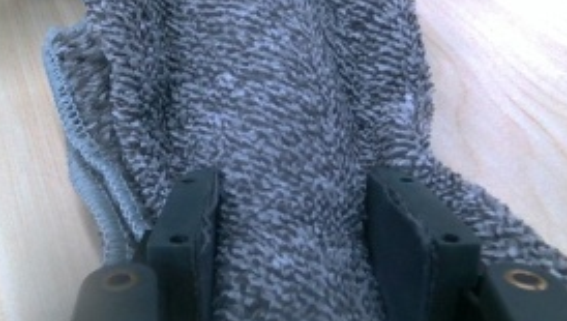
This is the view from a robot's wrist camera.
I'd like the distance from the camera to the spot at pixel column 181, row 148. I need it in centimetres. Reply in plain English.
The camera is 10.5 cm from the spot at pixel column 181, row 148.
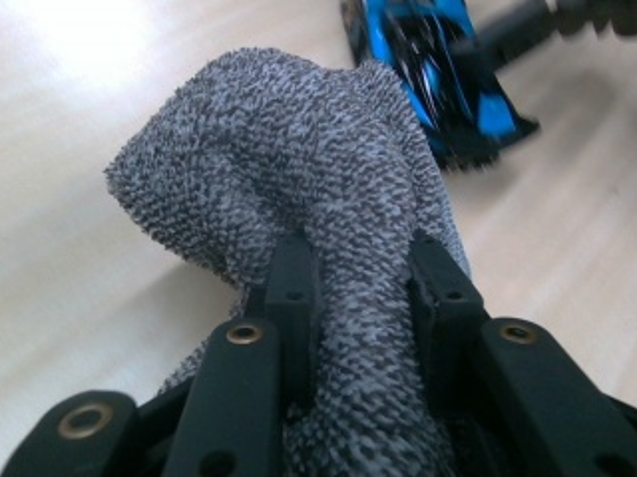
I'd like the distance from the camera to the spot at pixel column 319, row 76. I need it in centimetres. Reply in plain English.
The camera is 9.5 cm from the spot at pixel column 319, row 76.
